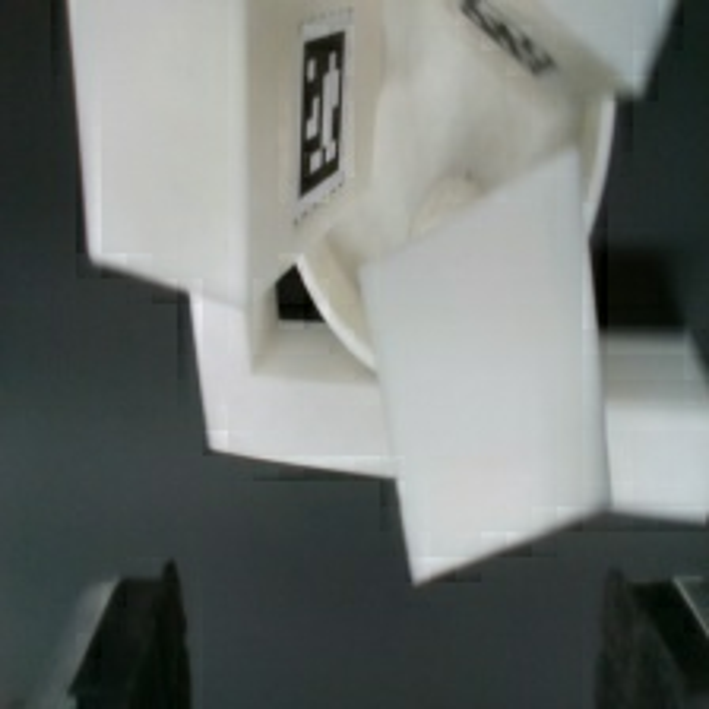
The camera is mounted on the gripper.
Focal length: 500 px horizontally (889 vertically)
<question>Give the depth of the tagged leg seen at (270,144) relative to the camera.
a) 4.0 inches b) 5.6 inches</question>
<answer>a) 4.0 inches</answer>
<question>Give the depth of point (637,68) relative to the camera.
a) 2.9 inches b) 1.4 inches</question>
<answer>a) 2.9 inches</answer>
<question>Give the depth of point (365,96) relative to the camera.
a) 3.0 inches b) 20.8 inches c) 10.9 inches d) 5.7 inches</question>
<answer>d) 5.7 inches</answer>
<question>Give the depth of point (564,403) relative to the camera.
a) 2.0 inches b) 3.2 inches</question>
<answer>b) 3.2 inches</answer>
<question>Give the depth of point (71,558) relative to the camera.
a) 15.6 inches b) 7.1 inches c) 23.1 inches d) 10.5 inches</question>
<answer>d) 10.5 inches</answer>
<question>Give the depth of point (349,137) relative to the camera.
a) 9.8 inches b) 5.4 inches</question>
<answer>b) 5.4 inches</answer>
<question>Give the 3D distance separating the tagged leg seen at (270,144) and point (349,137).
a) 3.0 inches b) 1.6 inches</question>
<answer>b) 1.6 inches</answer>
